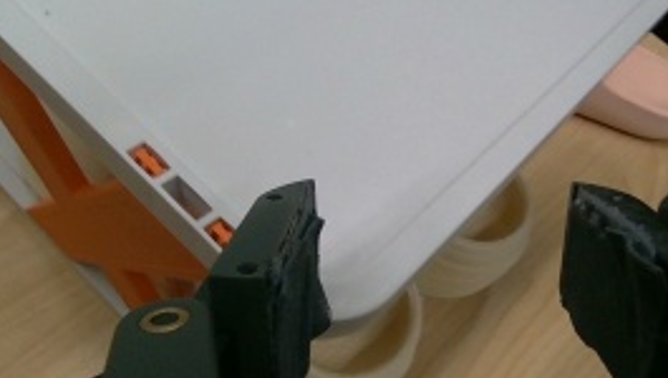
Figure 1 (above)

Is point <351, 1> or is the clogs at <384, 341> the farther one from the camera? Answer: The clogs at <384, 341>
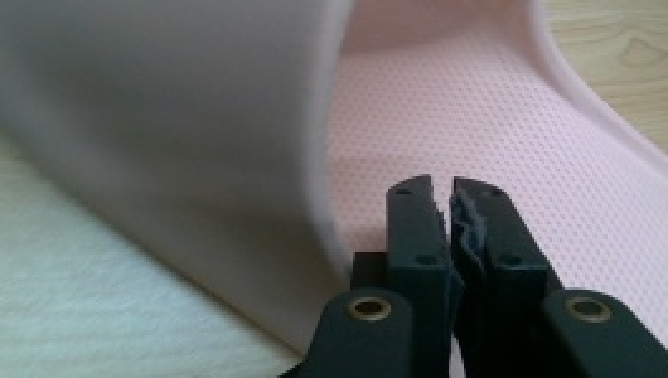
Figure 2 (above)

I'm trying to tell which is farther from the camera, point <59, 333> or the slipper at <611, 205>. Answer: The slipper at <611, 205>
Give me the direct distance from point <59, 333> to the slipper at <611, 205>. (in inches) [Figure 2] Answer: 5.5 in
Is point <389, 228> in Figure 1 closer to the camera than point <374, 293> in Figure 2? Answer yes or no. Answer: No
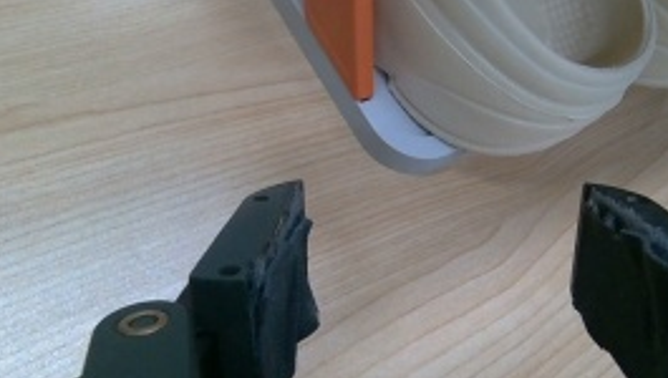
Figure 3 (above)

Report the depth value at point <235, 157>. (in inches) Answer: 7.3 in
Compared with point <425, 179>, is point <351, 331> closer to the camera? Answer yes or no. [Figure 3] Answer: Yes
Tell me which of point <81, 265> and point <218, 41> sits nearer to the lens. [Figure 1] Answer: Point <218, 41>
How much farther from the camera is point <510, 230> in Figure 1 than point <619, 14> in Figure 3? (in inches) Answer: 3.5 in
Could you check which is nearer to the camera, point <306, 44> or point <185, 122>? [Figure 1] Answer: Point <185, 122>
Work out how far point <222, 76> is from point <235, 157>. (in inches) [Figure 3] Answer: 1.2 in
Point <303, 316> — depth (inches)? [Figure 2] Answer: 4.3 in
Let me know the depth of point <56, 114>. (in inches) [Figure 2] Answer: 4.8 in
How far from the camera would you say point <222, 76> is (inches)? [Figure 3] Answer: 7.8 in
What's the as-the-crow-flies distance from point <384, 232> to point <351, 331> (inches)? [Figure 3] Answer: 1.4 in
